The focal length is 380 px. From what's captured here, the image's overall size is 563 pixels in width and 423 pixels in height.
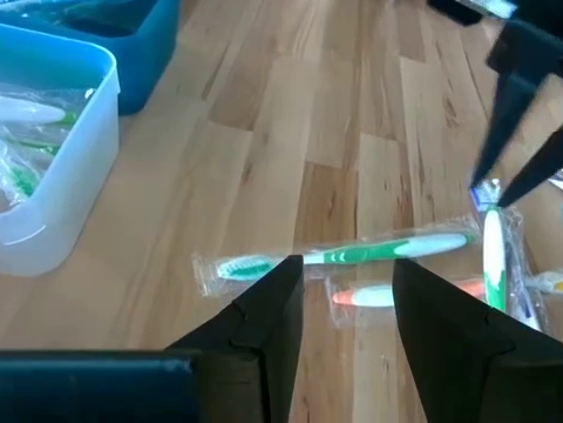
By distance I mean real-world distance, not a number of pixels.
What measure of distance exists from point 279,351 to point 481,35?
585 millimetres

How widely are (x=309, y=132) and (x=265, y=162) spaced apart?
55 millimetres

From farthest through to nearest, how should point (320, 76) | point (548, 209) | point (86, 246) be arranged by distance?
1. point (320, 76)
2. point (548, 209)
3. point (86, 246)

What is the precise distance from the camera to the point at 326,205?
0.924ft

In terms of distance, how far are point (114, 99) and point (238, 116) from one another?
104mm

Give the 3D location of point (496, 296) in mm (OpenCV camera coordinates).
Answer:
(141, 56, 235)

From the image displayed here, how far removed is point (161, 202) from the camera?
0.261 meters

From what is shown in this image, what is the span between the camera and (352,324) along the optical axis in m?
0.228

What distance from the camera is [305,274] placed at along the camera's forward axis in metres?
0.245

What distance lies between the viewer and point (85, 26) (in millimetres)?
308

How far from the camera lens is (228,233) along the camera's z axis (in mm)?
254

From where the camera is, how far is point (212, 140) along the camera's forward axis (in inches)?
11.88

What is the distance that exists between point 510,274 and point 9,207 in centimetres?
30.8

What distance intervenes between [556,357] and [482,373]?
11 mm

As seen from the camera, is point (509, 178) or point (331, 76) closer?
point (509, 178)

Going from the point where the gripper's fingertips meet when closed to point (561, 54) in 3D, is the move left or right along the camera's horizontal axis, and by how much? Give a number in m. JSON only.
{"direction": "right", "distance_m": 0.112}

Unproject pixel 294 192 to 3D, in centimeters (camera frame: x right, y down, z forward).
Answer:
(1.0, -1.4, 28.4)

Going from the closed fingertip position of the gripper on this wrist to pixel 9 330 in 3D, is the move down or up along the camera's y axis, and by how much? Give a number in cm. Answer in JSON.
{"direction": "down", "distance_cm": 4.0}

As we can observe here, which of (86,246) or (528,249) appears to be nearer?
(86,246)

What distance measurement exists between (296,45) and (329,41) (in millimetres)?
43

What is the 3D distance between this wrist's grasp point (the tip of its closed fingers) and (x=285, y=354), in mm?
38

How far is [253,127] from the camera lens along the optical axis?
319 millimetres

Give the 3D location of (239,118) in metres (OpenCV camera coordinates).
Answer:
(-0.034, -0.078, 0.323)

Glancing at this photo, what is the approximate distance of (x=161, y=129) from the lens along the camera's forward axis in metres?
0.299

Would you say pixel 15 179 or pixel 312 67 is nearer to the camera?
pixel 15 179

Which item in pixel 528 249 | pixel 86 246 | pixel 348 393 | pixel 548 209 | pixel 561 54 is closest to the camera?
pixel 561 54

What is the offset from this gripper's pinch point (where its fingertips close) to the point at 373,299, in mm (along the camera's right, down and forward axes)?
(39, 36, 133)
